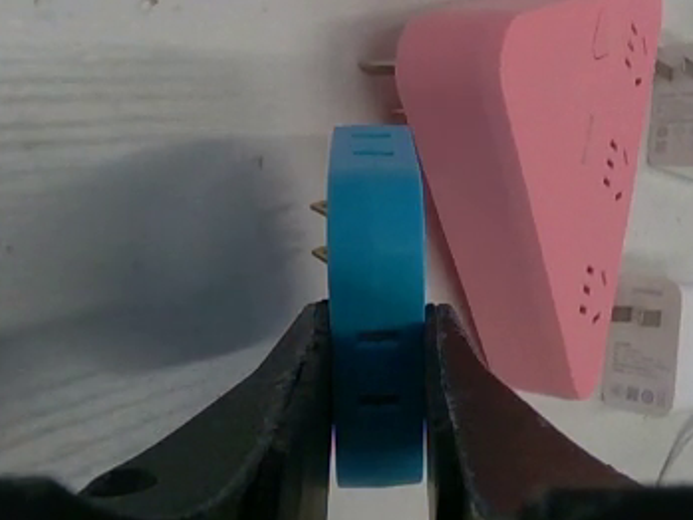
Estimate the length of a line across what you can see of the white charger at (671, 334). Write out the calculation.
Real size ≈ 5.1 cm
Edge pixels: (661, 413), (679, 284)
Size in the image = √((679 − 661)² + (413 − 284)²) = 130 px
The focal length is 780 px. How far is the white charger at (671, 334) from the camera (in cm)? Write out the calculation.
Distance from the camera = focal length × real size / size in the image = 780 × 5.1 / 130 = 30.6 cm
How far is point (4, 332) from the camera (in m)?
0.148
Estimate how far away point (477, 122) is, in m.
0.191
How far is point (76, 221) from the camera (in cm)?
15.8
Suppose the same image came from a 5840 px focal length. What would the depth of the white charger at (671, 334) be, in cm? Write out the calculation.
Distance from the camera = focal length × real size / size in the image = 5840 × 5.1 / 130 = 229.1 cm
